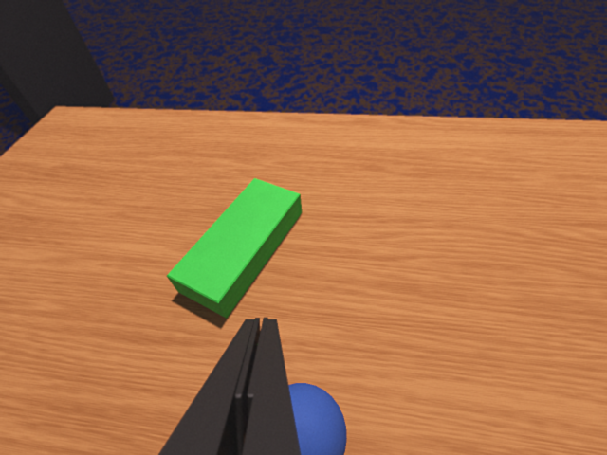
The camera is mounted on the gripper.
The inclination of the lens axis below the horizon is 51 deg.
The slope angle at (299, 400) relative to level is 29 deg.
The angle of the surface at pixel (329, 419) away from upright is 49 deg.
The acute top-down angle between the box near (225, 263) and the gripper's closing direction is 60 deg.
